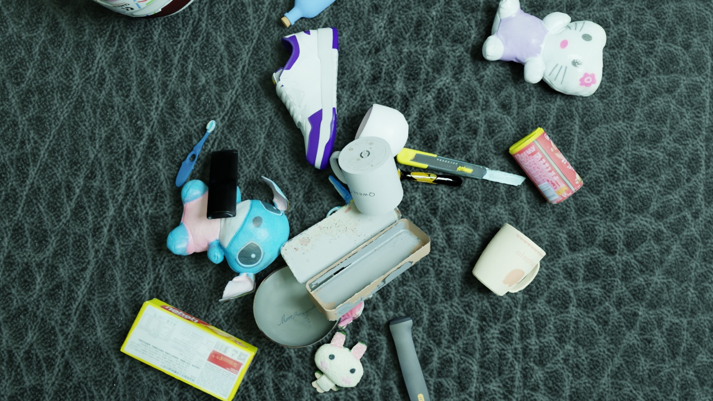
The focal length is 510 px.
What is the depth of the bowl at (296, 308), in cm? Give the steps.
Endpoints: (263, 280), (315, 344)
True span ≈ 13.5 cm
Span in pixels = √((315 − 263)² + (344 − 280)²) = 82 px
Depth = focal length × true span / span in pixels = 510 × 13.5 / 82 = 84.0 cm
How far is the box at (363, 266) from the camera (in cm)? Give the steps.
Endpoints: (312, 302), (420, 229)
True span ≈ 21.4 cm
Span in pixels = √((420 − 312)² + (302 − 229)²) = 130 px
Depth = focal length × true span / span in pixels = 510 × 21.4 / 130 = 84.0 cm
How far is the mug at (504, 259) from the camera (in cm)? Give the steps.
Endpoints: (528, 237), (488, 289)
True span ≈ 11.1 cm
Span in pixels = √((528 − 488)² + (289 − 237)²) = 66 px
Depth = focal length × true span / span in pixels = 510 × 11.1 / 66 = 85.8 cm
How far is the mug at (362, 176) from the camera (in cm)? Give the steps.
Endpoints: (350, 142), (393, 209)
True span ≈ 12.9 cm
Span in pixels = √((393 − 350)² + (209 − 142)²) = 80 px
Depth = focal length × true span / span in pixels = 510 × 12.9 / 80 = 82.2 cm
